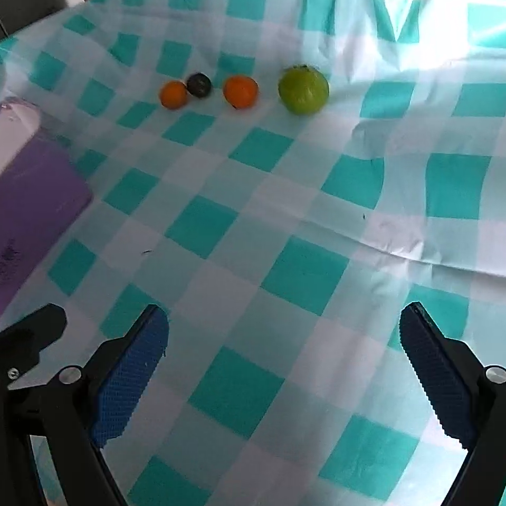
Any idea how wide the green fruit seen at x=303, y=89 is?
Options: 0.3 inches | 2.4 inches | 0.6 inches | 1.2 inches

2.4 inches

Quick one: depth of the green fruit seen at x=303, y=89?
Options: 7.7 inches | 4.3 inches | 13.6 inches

13.6 inches

